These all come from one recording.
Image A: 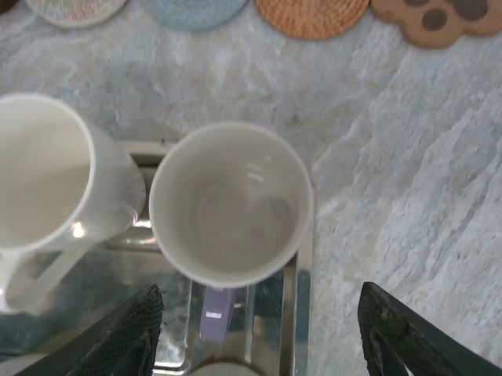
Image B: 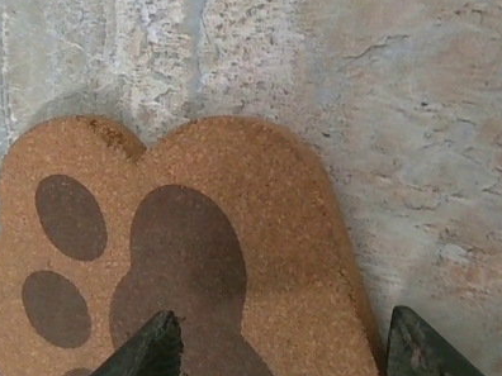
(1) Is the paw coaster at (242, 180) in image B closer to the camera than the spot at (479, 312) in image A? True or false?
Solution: True.
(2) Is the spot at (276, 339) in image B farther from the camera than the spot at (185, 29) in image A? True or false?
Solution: False.
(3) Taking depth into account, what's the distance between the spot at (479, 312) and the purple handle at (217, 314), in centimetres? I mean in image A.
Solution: 19.8 centimetres.
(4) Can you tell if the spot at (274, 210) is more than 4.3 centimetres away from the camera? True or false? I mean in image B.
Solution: True.
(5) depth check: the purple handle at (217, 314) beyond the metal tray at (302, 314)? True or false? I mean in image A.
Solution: False.
